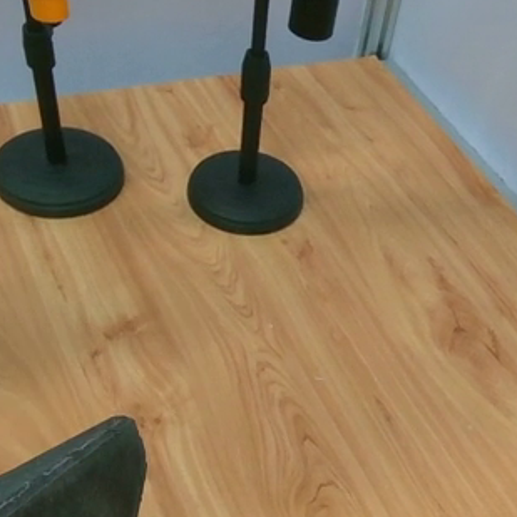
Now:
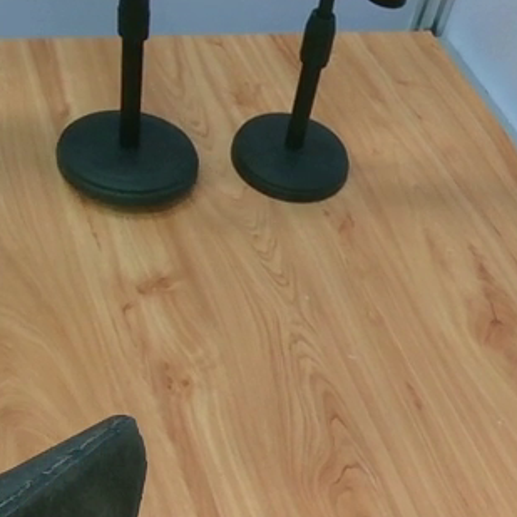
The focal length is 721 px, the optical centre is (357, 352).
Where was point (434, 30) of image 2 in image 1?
[379, 55]
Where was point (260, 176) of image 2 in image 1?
[216, 213]
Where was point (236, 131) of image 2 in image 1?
[191, 172]
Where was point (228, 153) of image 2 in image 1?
[184, 195]
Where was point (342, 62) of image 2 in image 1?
[290, 95]
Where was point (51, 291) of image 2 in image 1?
[20, 346]
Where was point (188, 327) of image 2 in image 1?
[156, 366]
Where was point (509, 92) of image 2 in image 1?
[456, 106]
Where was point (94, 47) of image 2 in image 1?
hidden
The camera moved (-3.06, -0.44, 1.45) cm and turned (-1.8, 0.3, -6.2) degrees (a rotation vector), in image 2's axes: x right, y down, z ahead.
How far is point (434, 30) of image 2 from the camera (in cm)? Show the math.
Same point in image 1: (379, 55)
Lens distortion: small
Corrected for the turn = (379, 55) rotated by (1.8, -0.3, 6.2) degrees = (409, 32)
Parallax in x = 409 − 434 = -25 px
Pixels from centre = 409 − 357 = 52 px
Depth = (focal length × move right − pixels from centre × move ahead) / parallax = (721 × (-3.06) − 52 × 1.45) / (-25) = (-2206.26 − 75.4) / (-25) = -2281.66 / (-25) = 91.3 cm
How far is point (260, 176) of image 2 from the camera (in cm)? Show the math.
Same point in image 1: (216, 213)
Lens distortion: small
Corrected for the turn = (216, 213) rotated by (1.8, -0.3, 6.2) degrees = (228, 174)
Parallax in x = 228 − 260 = -32 px
Pixels from centre = 228 − 357 = -129 px
Depth = (focal length × move right − pixels from centre × move ahead) / parallax = (721 × (-3.06) − (-129) × 1.45) / (-32) = (-2206.26 − (-187.05)) / (-32) = -2019.21 / (-32) = 63.1 cm
